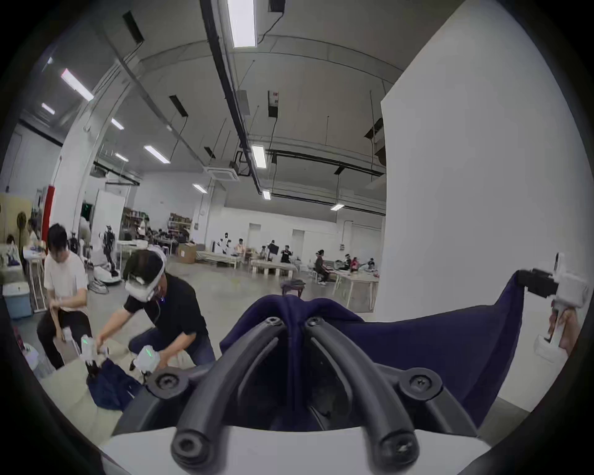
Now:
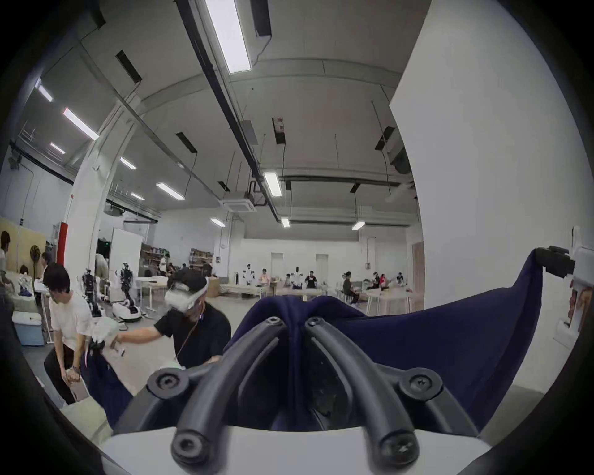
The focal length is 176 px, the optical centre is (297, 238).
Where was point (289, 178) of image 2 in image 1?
[276, 152]
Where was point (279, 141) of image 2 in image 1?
[271, 115]
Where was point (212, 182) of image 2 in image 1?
[198, 147]
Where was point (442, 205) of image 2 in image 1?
[405, 202]
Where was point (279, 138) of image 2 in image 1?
[271, 111]
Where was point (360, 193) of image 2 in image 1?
[343, 177]
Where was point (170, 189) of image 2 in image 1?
[157, 152]
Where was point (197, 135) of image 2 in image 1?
[191, 100]
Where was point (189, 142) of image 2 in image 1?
[181, 105]
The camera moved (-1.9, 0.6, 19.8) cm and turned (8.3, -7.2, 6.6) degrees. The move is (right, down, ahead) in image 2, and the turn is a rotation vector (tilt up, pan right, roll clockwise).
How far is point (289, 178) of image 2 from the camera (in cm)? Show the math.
Match in image 1: (276, 152)
Lens distortion: too large to triangulate
Depth by eye ≈ 440.4 cm
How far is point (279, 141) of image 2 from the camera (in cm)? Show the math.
Match in image 1: (271, 115)
Lens distortion: too large to triangulate
Depth by eye ≈ 515.6 cm
